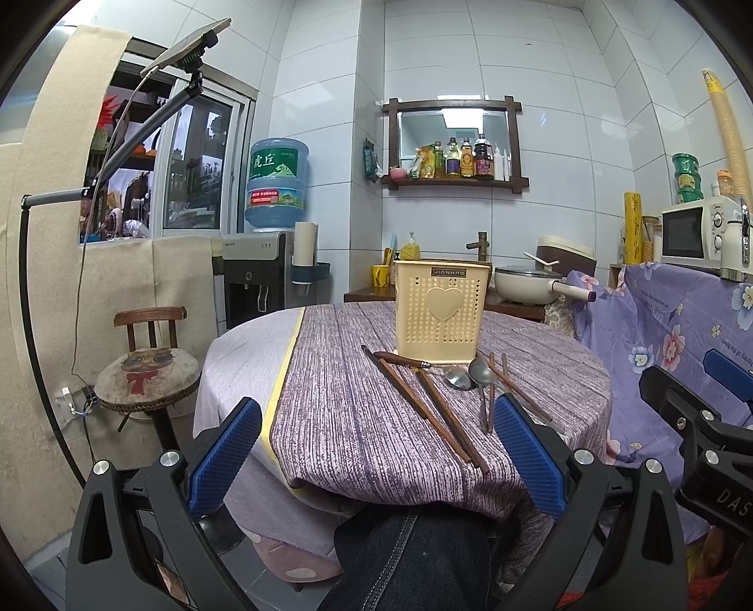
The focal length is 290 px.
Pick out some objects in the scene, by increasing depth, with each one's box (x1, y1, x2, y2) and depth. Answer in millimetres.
- wooden chopstick: [413, 368, 490, 475], 277 mm
- wooden chopstick: [379, 359, 472, 463], 301 mm
- metal spoon: [468, 357, 497, 429], 370 mm
- metal spoon: [443, 366, 476, 391], 375 mm
- beige plastic basket: [395, 259, 489, 364], 418 mm
- wooden chair: [95, 306, 200, 450], 513 mm
- white cooking pot: [495, 266, 596, 305], 940 mm
- paper towel roll: [292, 222, 318, 266], 1017 mm
- wood framed mirror: [382, 96, 529, 194], 1372 mm
- yellow cup: [372, 265, 390, 287], 1409 mm

